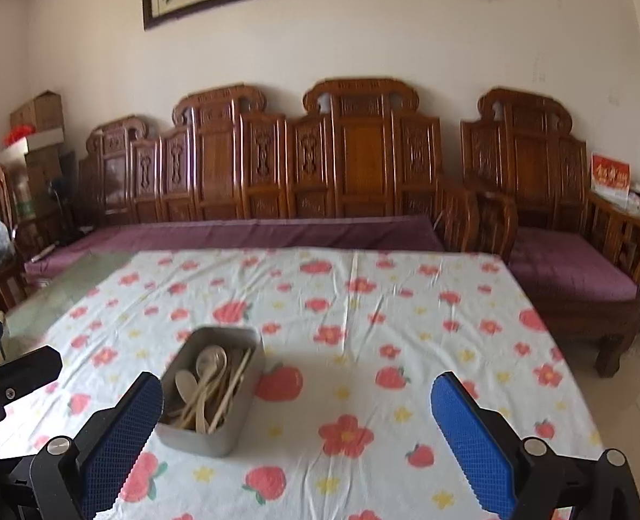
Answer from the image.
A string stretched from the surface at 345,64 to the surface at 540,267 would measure 118cm.
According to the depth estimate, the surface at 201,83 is 147cm from the camera.
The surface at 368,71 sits 135cm from the camera.
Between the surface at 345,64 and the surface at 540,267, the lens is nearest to the surface at 540,267.
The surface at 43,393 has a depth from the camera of 41cm.
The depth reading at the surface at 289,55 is 137cm.
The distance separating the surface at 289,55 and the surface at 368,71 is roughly 38cm.
